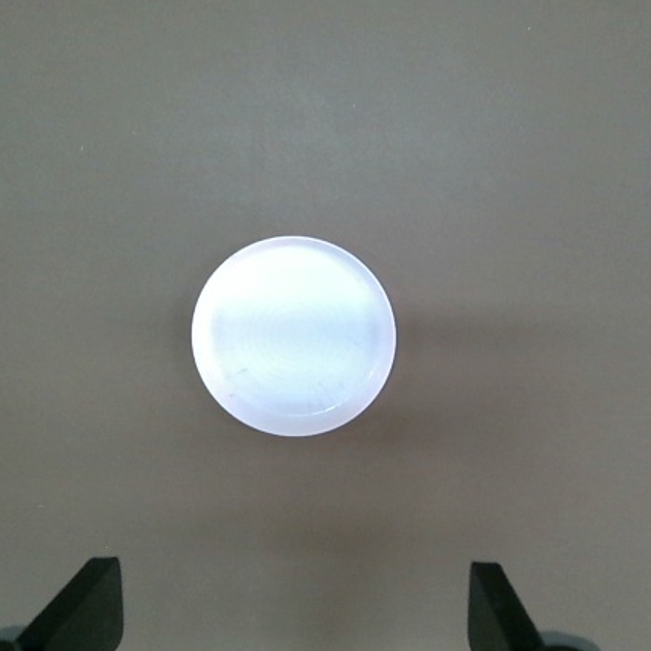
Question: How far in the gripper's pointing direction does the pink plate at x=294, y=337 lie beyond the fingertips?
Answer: 397 millimeters from the fingertips.

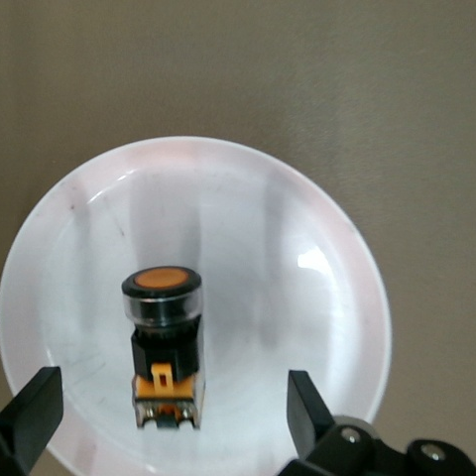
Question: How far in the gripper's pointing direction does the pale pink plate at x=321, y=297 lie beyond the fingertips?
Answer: 22 millimeters from the fingertips.

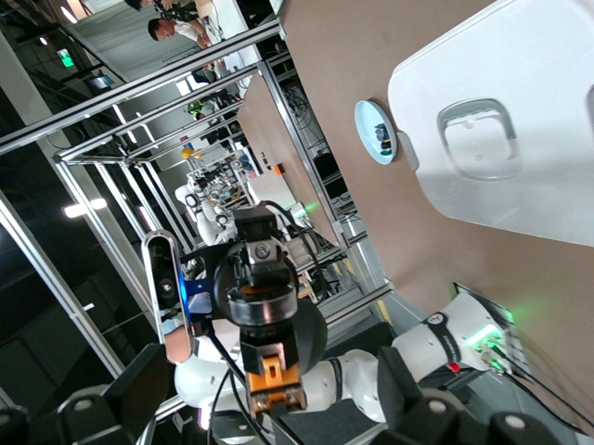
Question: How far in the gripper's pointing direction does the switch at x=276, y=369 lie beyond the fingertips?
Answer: 34 millimeters from the fingertips.

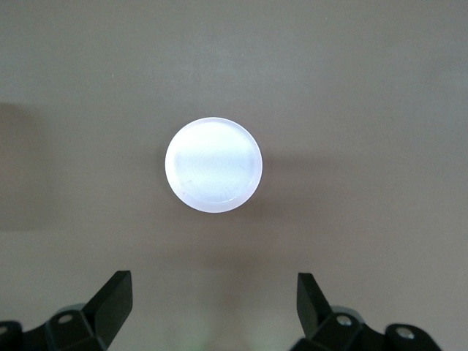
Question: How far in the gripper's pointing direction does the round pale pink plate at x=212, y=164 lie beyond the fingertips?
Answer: 397 millimeters from the fingertips.

